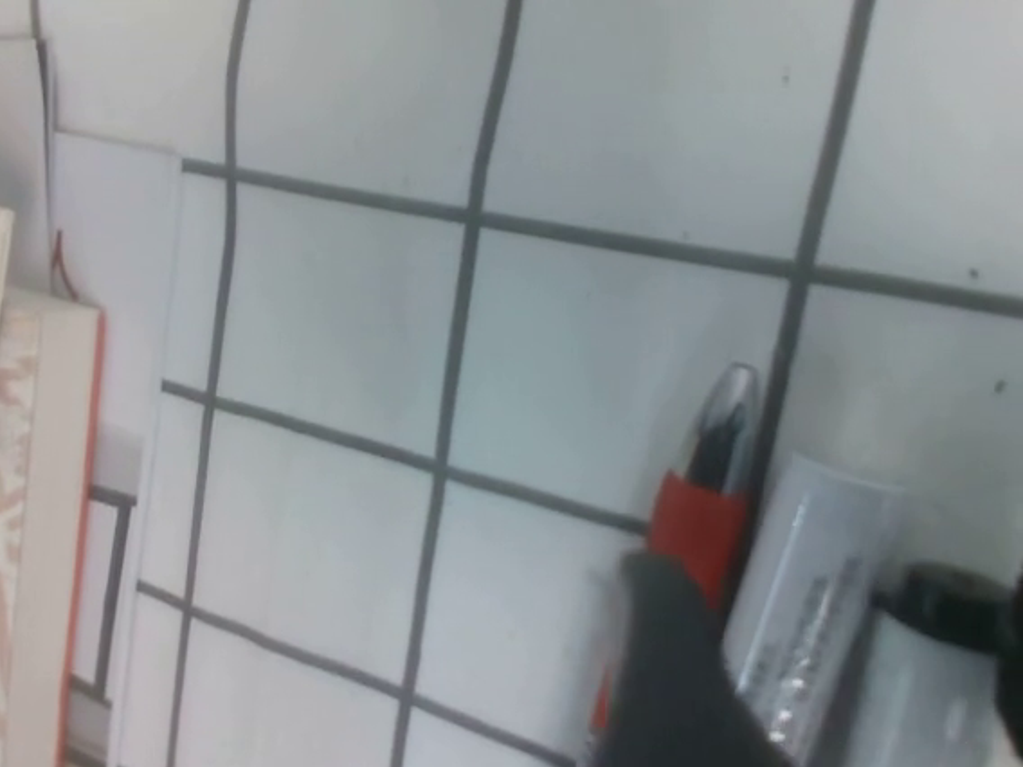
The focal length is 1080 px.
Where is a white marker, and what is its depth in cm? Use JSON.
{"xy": [807, 573], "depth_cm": 14.2}
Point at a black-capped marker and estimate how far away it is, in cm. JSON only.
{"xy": [935, 699], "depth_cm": 14.2}
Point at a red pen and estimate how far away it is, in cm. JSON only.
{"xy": [696, 501], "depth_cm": 14.6}
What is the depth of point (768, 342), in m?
0.147
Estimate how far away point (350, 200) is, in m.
0.178
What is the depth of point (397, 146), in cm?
17.2
